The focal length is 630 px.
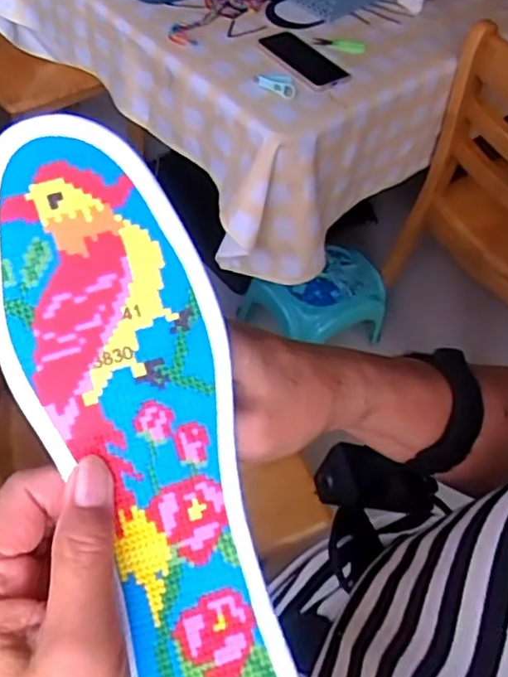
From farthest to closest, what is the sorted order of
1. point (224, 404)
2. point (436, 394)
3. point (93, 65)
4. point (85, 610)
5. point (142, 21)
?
point (93, 65), point (142, 21), point (436, 394), point (224, 404), point (85, 610)

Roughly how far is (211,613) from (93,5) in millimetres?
1166

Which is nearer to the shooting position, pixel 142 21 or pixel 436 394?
pixel 436 394

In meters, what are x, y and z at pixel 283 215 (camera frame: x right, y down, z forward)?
(0.051, -0.213, 1.063)

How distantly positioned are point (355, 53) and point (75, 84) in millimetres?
778

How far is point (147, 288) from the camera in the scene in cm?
22.5

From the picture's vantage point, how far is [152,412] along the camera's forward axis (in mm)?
238

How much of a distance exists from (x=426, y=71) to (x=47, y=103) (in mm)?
955

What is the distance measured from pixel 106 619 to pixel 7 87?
1646mm

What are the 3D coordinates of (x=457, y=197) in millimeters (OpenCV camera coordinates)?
(492, -346, 1539)

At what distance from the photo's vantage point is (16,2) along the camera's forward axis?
4.289ft

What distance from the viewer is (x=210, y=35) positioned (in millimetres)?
1087

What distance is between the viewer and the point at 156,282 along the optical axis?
22.4cm

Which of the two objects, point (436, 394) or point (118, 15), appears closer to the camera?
point (436, 394)

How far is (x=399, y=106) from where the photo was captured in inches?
43.45

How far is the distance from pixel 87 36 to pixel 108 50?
0.063 m

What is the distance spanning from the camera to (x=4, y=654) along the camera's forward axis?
8.15 inches

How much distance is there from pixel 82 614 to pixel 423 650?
14.1cm

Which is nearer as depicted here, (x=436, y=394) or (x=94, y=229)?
(x=94, y=229)

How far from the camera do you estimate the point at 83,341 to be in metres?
0.227

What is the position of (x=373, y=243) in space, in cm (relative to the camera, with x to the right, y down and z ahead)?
(39.6, -32.5, 211.8)

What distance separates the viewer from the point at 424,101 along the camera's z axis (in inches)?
45.49

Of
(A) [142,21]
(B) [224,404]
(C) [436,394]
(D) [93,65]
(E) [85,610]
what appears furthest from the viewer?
(D) [93,65]
